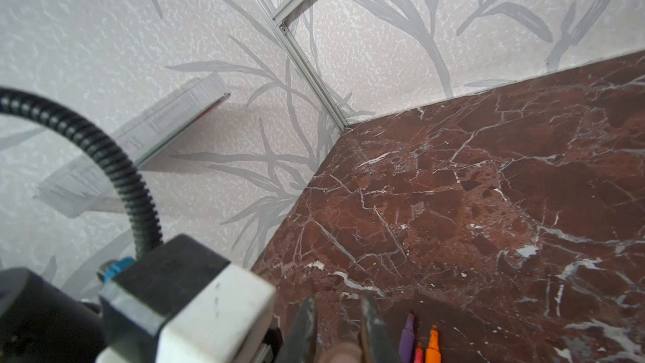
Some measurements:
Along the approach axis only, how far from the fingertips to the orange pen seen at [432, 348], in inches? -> 3.8 inches.
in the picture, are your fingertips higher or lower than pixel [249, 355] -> Higher.
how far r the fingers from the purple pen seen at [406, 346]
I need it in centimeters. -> 26.0 centimeters.
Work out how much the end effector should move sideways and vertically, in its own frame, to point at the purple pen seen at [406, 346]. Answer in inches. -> Right: 3.5 inches, then down: 8.7 inches.
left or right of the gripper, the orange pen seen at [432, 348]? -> Right.
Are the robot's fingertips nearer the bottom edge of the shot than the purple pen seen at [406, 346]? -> No.
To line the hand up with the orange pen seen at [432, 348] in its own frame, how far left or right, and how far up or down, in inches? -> Right: 4.5 inches, then down: 8.0 inches.
